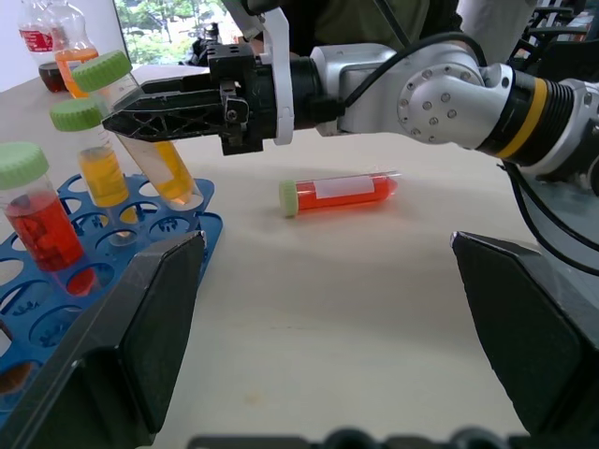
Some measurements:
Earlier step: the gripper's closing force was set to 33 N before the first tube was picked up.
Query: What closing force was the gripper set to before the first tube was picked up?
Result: 33 N
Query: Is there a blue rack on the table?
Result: Yes, on the left
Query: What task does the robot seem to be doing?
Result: Placing capped tubes into a rack
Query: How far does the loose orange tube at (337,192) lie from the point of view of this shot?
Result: 334 millimetres
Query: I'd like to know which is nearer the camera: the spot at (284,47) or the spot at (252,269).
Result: the spot at (284,47)
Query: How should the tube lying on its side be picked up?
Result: Grip it gently around the middle so it doesn't roll away or crack.
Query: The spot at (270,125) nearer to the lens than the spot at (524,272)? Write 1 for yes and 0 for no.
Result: 0
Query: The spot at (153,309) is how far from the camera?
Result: 67 millimetres
